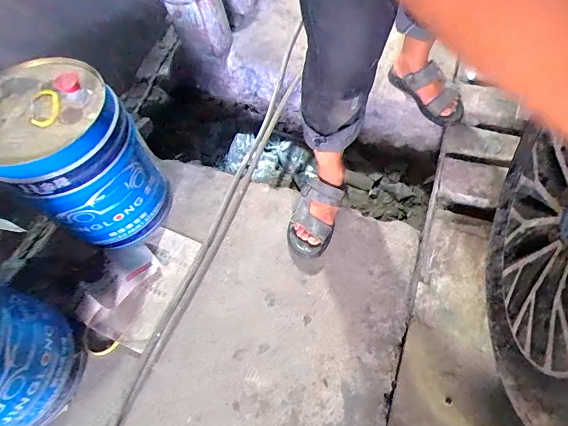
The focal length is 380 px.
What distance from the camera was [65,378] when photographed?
76.6cm

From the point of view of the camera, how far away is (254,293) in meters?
0.863

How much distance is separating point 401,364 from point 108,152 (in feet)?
2.320

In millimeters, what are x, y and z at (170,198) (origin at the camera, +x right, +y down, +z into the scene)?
(-286, -37, 978)

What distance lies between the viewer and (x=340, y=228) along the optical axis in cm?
90.3

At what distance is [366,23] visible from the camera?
499 millimetres

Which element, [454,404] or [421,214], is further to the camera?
[421,214]

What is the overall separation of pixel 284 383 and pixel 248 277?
0.244 m

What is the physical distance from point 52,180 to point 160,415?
1.610 ft

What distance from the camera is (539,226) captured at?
610 millimetres

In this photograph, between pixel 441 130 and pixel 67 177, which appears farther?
pixel 441 130

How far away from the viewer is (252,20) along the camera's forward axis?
1270 mm

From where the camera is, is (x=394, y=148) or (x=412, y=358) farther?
(x=394, y=148)

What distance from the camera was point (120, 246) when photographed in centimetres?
93.5

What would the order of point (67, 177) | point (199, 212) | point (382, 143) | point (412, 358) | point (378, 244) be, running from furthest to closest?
point (382, 143) → point (199, 212) → point (378, 244) → point (412, 358) → point (67, 177)

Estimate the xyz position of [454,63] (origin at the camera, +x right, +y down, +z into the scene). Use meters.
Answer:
(0.507, -0.442, 1.089)

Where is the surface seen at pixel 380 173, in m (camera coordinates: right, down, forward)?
(0.320, -0.130, 1.227)

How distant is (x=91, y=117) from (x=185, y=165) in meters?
0.316

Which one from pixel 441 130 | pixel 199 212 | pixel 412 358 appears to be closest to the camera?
pixel 412 358

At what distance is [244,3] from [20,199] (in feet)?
3.045

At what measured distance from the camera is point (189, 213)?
97.2 centimetres

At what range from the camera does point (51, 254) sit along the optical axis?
0.996 m

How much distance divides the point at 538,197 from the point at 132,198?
80.1 cm
